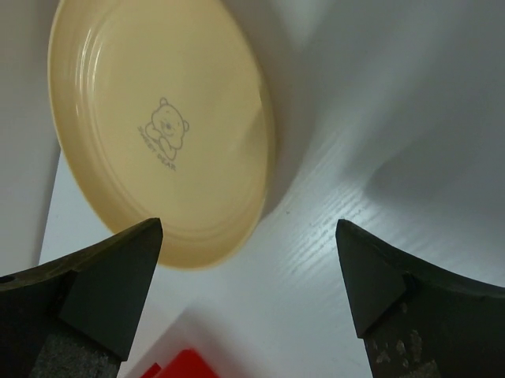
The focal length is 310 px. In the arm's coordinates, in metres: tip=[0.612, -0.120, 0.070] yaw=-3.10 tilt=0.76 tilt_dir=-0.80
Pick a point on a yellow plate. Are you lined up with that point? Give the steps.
Yellow plate: at (160, 101)
Where the gripper would land if it went straight down: (293, 196)
Offset right in the picture: about -0.104 m
Offset up in the picture: about 0.052 m
Picture right, in the arm's axes = (cos(yaw), sin(yaw)) = (cos(-3.10), sin(-3.10)) = (-0.999, -0.042)
Picture up, in the arm's axes = (-sin(yaw), cos(yaw)) = (0.042, -0.999)
Move = offset right * picture right + offset up * picture up = -0.104 * (-0.999, -0.042) + 0.052 * (0.042, -0.999) = (0.106, -0.048) m
New position = tip + move = (0.612, -0.120) + (0.106, -0.048) = (0.718, -0.168) m
Length of the move = sqrt(0.106^2 + (-0.048)^2) = 0.116 m
Lined up (within 0.02 m)? 0.116 >= 0.02, so no
